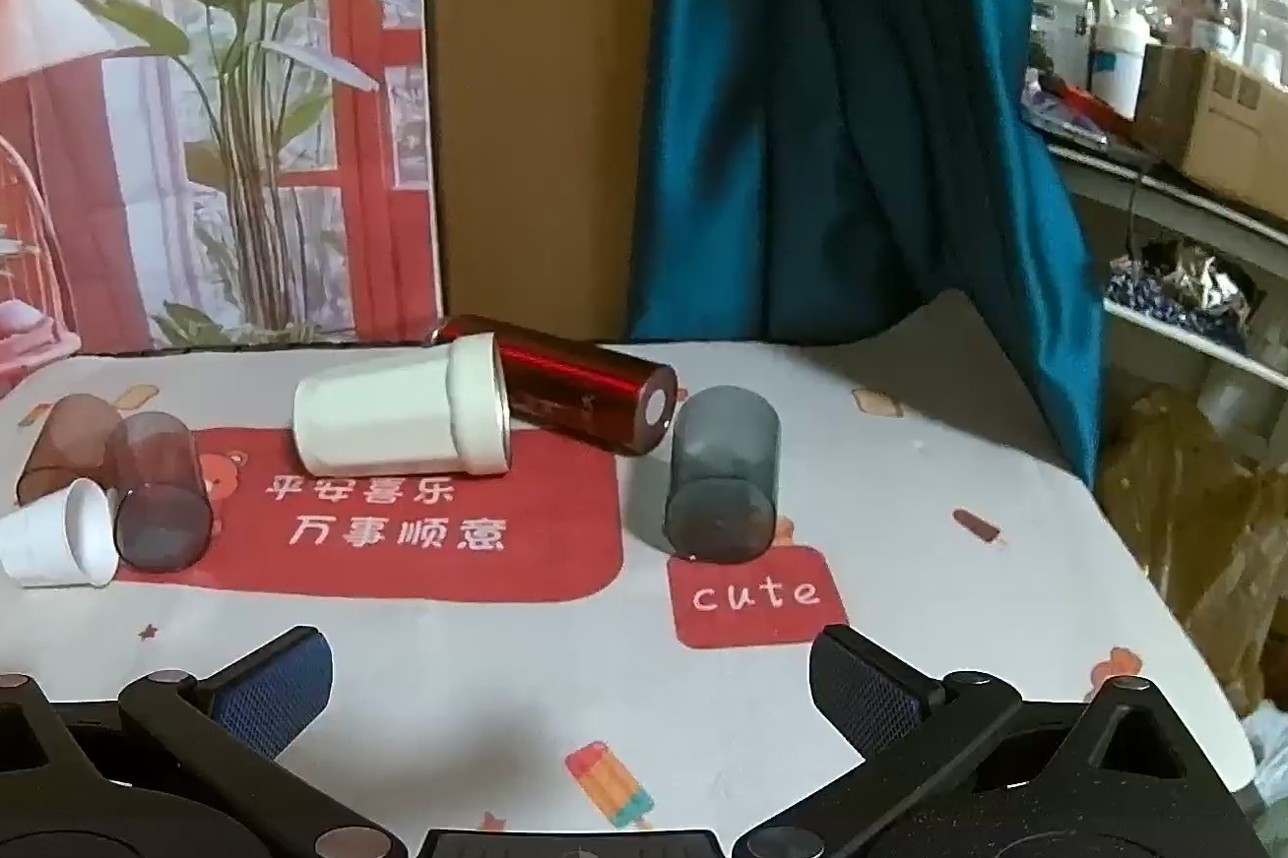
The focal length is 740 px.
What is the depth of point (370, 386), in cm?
44.4
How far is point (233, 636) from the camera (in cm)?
35.8
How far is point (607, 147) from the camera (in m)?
0.629
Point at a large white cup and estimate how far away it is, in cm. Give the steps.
Location: (421, 411)
Opposite edges: (393, 352), (406, 473)
Span in pixels = sqrt((406 - 393)^2 + (473 - 352)^2) = 122 px
Real span ≈ 7.8 cm
Distance = focal length * real span / span in pixels = 740 * 7.8 / 122 = 47.3 cm
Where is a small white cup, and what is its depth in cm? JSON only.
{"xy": [55, 540], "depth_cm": 34.5}
